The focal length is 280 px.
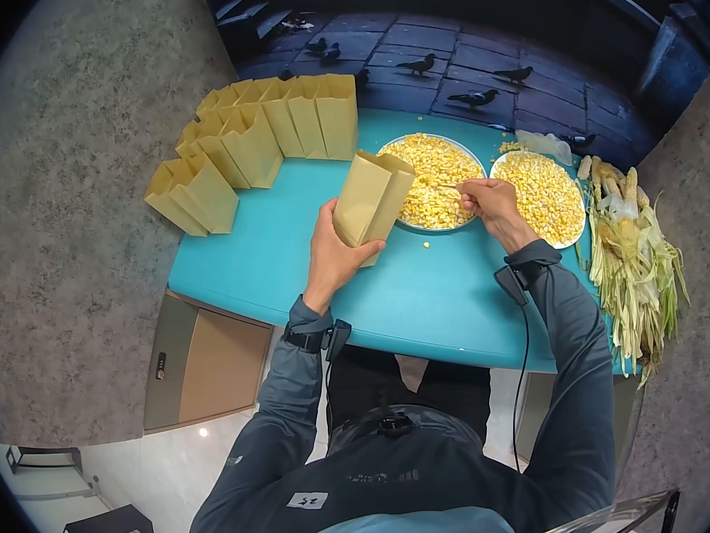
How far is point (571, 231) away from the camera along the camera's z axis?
1.462ft

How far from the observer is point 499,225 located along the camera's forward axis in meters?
0.40

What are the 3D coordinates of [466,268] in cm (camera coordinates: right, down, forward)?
(20.9, 0.4, 49.2)

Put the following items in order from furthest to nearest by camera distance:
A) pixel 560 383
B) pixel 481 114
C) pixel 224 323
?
1. pixel 224 323
2. pixel 481 114
3. pixel 560 383

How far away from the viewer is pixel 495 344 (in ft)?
1.43

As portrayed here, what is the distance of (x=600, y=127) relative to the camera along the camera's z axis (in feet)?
1.39

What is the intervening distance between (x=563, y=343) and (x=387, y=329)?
29.6 centimetres

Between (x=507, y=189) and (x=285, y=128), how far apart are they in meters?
0.46

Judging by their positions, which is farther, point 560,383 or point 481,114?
point 481,114

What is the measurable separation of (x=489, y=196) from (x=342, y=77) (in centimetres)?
35.8

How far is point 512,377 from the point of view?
3.445 ft

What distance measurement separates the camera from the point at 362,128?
0.64 m

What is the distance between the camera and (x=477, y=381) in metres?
0.64

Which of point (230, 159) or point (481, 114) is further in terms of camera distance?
point (481, 114)

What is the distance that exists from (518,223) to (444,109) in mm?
396

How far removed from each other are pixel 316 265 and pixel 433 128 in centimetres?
46.6

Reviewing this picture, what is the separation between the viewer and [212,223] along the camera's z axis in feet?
1.81

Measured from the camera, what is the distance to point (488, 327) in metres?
0.45

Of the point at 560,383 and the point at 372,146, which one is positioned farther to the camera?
the point at 372,146

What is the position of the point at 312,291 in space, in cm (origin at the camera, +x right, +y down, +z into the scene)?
(-6.2, 3.7, 40.4)

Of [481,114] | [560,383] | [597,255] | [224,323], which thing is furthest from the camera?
[224,323]

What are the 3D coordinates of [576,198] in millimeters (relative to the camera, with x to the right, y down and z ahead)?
(481, -150, 450)

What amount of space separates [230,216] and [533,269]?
59.9 centimetres
